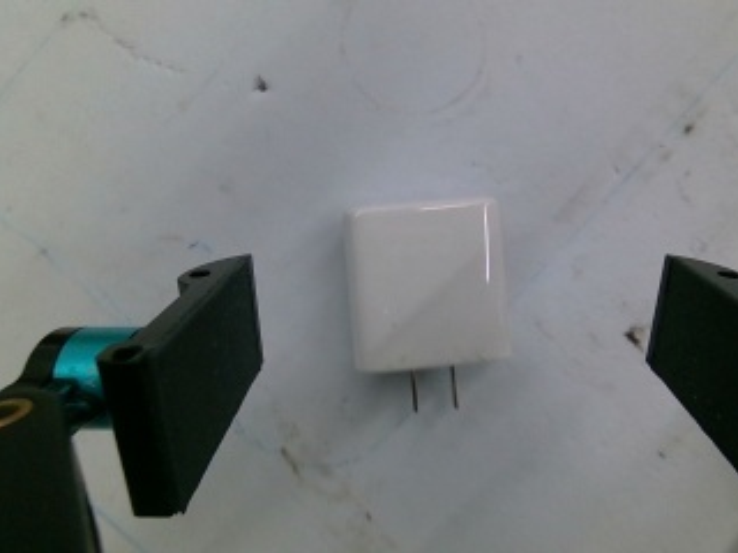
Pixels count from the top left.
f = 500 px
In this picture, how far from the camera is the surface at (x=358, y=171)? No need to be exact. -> I'd estimate 17 cm.
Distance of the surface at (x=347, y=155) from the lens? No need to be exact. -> Maybe 17 cm.
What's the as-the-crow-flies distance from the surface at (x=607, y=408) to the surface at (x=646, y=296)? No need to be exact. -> Best guess: 4 cm.
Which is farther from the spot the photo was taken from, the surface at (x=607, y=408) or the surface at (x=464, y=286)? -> The surface at (x=607, y=408), I'd say.
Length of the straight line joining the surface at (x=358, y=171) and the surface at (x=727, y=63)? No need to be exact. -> approx 14 cm
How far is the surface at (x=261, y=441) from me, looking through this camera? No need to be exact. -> I'd estimate 17 cm.
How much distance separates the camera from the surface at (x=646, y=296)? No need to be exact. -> 17 cm from the camera.
